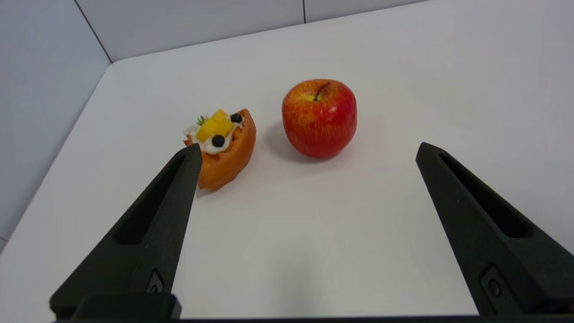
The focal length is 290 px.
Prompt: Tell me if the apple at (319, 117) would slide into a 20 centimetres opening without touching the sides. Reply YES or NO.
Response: YES.

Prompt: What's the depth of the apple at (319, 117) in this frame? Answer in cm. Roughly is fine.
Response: 27

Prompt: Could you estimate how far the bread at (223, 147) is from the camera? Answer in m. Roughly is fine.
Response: 0.29

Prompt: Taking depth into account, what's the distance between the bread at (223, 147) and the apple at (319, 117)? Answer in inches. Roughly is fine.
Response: 4

